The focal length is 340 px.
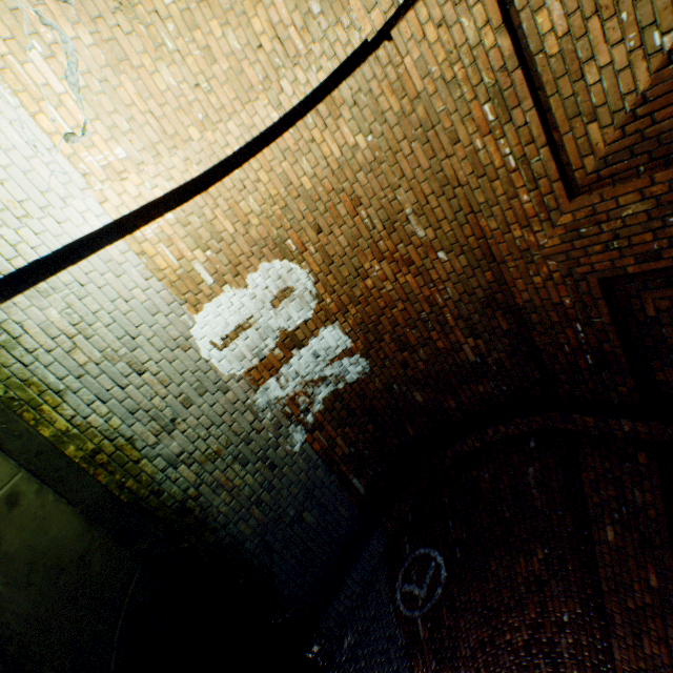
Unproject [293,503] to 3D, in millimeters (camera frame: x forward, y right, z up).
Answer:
(4125, -522, -2043)

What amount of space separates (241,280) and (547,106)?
3257mm

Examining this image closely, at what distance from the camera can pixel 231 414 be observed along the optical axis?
12.3 ft

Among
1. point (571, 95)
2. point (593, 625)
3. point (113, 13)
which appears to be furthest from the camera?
point (593, 625)

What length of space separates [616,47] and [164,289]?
4054mm

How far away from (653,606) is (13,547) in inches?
267

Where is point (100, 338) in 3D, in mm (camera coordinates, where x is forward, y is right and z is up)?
(3119, -2188, -15)

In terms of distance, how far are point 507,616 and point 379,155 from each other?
7.16 metres

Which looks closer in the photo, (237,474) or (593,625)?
(237,474)

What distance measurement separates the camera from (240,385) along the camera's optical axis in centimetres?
384

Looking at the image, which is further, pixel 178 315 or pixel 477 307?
pixel 477 307

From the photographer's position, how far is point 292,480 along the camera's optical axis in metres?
4.14

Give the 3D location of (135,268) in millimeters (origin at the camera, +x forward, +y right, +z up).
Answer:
(3312, -1982, 668)

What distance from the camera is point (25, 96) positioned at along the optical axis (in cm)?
284

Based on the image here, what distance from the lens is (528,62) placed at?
2.62 metres

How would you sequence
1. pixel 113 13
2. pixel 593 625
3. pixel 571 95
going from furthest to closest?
pixel 593 625 > pixel 113 13 > pixel 571 95

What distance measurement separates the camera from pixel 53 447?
9.16 feet

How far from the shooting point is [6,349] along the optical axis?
9.03ft

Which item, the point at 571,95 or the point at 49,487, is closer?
the point at 571,95

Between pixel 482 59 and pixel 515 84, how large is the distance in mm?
339

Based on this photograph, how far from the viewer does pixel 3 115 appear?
277 centimetres

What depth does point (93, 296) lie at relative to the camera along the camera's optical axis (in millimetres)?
3107

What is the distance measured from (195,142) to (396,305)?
2.90 m
